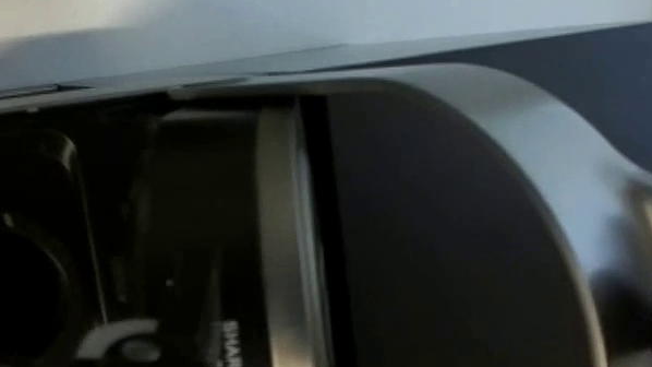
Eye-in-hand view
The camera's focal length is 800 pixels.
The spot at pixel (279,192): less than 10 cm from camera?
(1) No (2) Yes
1
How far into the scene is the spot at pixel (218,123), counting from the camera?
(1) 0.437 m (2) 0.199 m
2
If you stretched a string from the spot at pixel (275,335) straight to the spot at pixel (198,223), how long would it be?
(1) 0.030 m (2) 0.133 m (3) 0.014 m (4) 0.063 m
1
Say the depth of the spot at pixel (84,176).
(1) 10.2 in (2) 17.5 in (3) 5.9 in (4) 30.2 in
1
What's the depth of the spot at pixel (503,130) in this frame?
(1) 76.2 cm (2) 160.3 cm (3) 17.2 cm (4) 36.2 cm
3
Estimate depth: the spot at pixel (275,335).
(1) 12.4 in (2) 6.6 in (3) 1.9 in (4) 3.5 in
2
